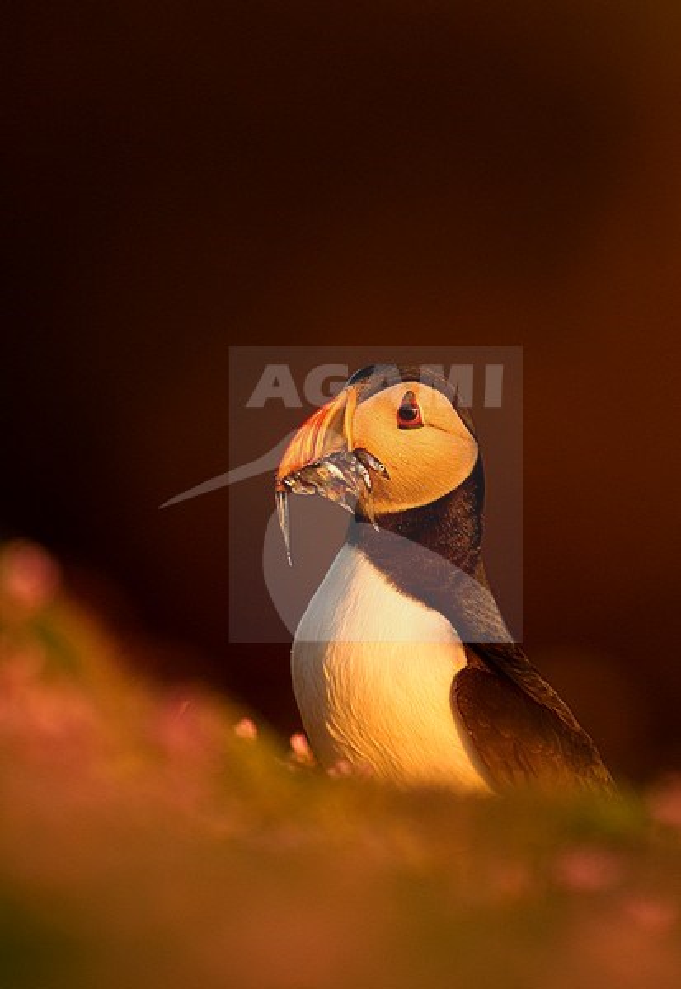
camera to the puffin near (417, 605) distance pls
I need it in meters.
Approximately 0.734 metres.
